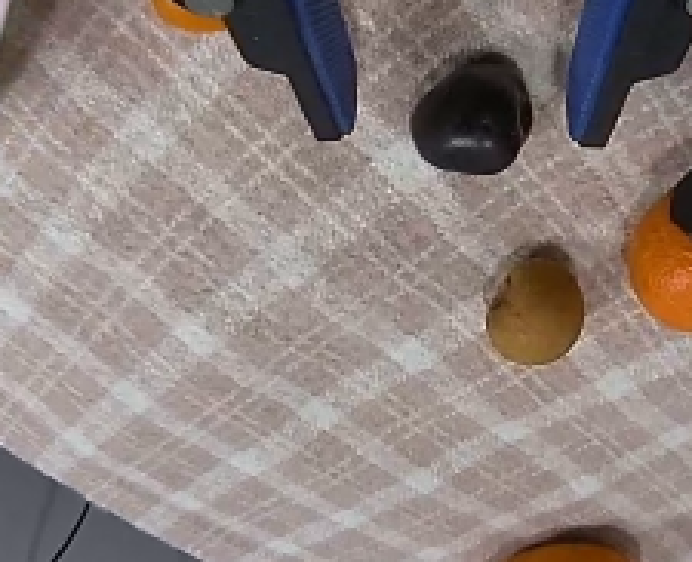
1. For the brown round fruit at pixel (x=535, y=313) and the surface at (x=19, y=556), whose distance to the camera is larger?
the surface at (x=19, y=556)
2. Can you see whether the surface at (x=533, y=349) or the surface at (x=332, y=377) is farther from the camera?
the surface at (x=332, y=377)
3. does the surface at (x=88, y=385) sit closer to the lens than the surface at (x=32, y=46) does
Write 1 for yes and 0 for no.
0
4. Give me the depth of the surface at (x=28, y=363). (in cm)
20 cm
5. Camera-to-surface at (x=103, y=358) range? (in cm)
19 cm
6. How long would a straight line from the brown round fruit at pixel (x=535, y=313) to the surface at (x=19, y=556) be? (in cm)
38 cm
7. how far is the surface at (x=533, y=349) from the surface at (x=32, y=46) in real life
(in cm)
14 cm
